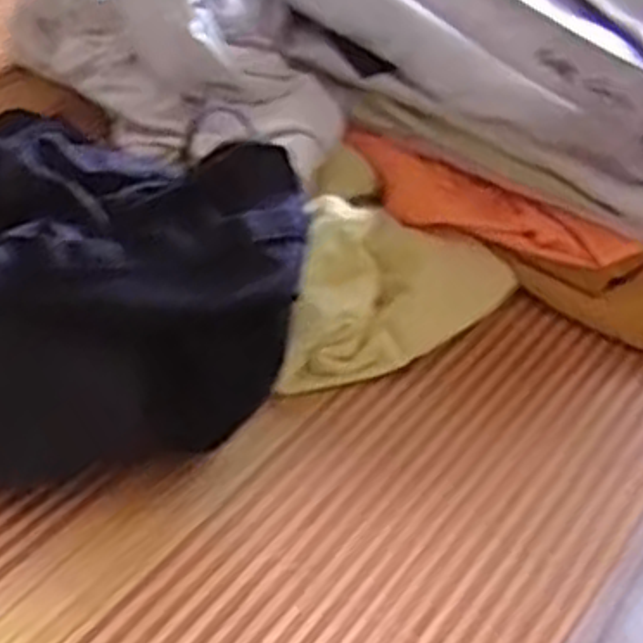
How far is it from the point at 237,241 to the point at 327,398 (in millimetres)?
92

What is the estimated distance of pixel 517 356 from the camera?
0.564m

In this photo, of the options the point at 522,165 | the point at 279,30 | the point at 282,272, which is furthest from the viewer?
the point at 279,30

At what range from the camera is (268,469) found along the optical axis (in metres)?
0.507

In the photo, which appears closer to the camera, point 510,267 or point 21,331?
point 21,331

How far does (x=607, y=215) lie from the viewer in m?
0.571

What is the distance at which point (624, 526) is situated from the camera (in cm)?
49.5

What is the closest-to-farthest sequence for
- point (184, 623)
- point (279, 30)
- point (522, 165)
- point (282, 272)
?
1. point (184, 623)
2. point (282, 272)
3. point (522, 165)
4. point (279, 30)

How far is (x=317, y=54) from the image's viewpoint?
67.2cm

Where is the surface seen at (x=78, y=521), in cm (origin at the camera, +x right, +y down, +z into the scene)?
(-10.2, 8.4, 47.8)

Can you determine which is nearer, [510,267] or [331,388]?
[331,388]

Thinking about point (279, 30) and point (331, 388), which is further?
point (279, 30)

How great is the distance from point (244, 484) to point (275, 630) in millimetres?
70

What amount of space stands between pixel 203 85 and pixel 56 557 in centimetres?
31.8

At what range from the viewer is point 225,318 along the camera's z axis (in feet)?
1.618

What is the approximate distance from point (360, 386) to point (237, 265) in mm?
94

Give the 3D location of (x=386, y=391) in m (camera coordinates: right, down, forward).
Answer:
(0.032, 0.034, 0.544)

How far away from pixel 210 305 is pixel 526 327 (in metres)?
0.183

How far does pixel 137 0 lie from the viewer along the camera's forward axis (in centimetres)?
69.4

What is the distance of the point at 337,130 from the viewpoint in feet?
2.078

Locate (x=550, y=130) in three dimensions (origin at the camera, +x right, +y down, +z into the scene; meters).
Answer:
(0.118, -0.098, 0.560)

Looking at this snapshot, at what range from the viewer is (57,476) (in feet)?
1.596

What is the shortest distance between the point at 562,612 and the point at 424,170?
0.273m
